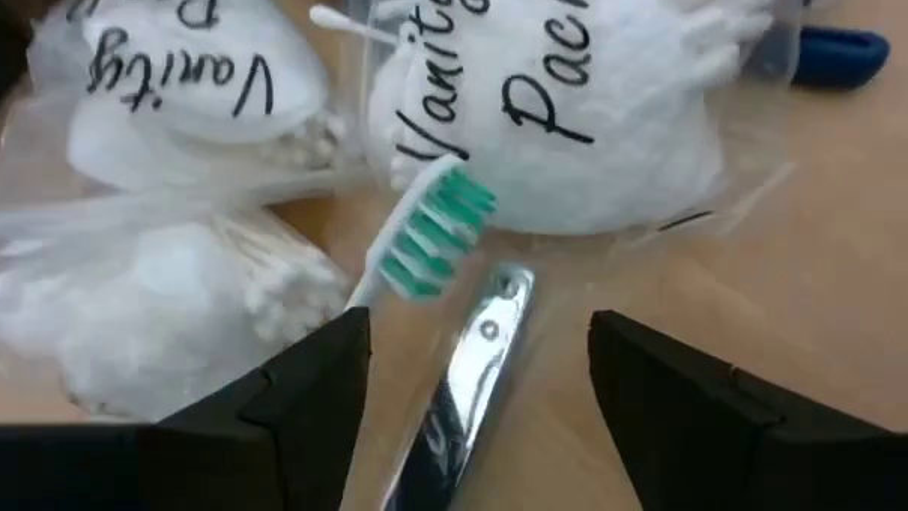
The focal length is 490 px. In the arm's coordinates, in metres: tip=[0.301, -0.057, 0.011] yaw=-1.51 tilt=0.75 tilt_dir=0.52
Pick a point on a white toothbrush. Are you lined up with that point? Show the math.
White toothbrush: pixel (426, 242)
Where the gripper would land, going straight down: (490, 330)
Error right in the image ≈ -0.004 m
Error up in the image ≈ 0.014 m
Image right, in the arm's axes = (cos(yaw), sin(yaw)) = (cos(-1.51), sin(-1.51)) = (0.061, -0.998)
Image up, in the arm's axes = (-sin(yaw), cos(yaw)) = (0.998, 0.061)
Move = error right × image right + error up × image up = -0.004 × (0.061, -0.998) + 0.014 × (0.998, 0.061) = (0.014, 0.005) m
New position = tip + move = (0.301, -0.057) + (0.014, 0.005) = (0.315, -0.052) m
Distance to move = √(0.014² + 0.005²) = 0.015 m
Lined up (within 0.02 m)? 0.015 < 0.02, so yes
